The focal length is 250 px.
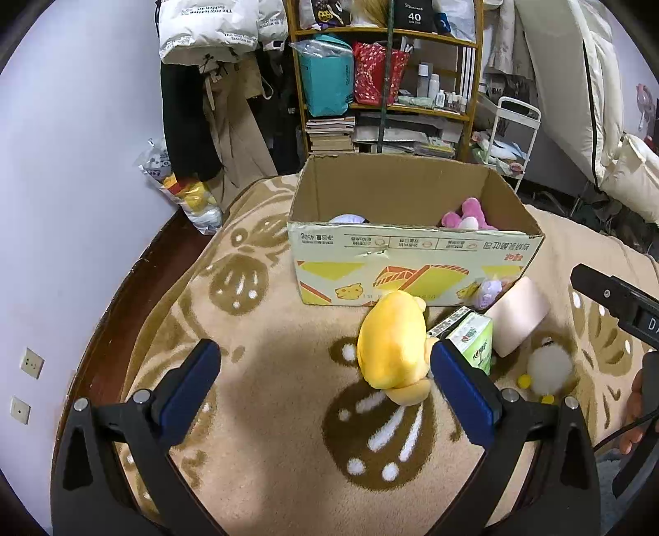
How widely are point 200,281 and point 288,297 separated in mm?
137

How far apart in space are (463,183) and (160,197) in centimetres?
113.8

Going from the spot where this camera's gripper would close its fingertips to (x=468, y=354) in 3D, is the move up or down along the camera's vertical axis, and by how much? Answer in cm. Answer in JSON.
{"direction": "down", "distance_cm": 3.1}

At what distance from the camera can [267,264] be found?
340 millimetres

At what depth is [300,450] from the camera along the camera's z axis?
0.19 meters

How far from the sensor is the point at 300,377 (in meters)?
0.23

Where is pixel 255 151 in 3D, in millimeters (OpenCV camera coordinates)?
(-280, -467, 916)

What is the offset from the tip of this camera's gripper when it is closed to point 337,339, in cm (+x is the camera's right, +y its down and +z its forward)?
(1.2, 3.8, 12.3)

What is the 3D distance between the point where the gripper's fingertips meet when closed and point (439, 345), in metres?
0.06

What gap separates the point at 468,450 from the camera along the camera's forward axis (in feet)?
0.55

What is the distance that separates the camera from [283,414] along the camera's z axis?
21.1 centimetres

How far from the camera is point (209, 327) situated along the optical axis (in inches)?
11.21

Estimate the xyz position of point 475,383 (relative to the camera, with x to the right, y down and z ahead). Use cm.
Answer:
(5.1, 3.9, 6.9)

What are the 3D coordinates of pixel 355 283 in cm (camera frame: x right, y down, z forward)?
(2.8, 1.5, 24.5)

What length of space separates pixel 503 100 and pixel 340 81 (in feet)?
1.88

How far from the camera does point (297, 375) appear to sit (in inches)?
9.21

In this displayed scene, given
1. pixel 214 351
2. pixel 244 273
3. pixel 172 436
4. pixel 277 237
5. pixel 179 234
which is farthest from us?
pixel 179 234

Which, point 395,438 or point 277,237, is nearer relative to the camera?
point 395,438

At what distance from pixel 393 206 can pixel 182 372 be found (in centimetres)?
31.9

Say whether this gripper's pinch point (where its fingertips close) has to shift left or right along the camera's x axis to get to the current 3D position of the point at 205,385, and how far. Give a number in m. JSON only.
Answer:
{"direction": "left", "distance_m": 0.047}

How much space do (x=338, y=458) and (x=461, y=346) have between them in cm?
14.5

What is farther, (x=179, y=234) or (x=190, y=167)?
(x=179, y=234)

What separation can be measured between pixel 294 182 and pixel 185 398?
465 mm

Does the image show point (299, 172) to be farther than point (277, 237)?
Yes

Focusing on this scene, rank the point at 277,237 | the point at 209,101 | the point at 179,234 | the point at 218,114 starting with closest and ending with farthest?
the point at 277,237, the point at 209,101, the point at 218,114, the point at 179,234

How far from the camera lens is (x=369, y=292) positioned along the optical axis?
0.25 metres

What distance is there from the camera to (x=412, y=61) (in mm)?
730
